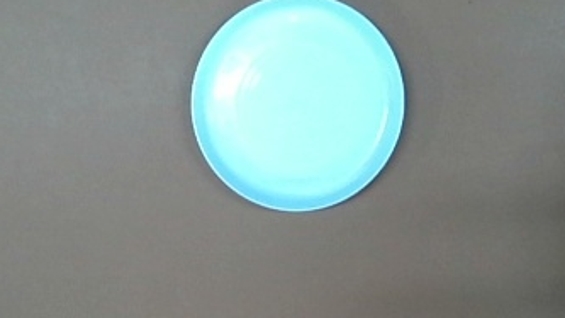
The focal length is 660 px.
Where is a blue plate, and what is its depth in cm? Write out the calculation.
Pixel: (296, 82)
Opposite edges: (192, 102), (402, 102)
Apparent size = 402 − 192 = 210 px
Physical size ≈ 18.4 cm
Depth = focal length × physical size ÷ apparent size = 660 × 18.4 ÷ 210 = 57.8 cm
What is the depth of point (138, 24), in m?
0.59
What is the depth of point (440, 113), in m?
0.58
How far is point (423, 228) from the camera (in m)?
0.60
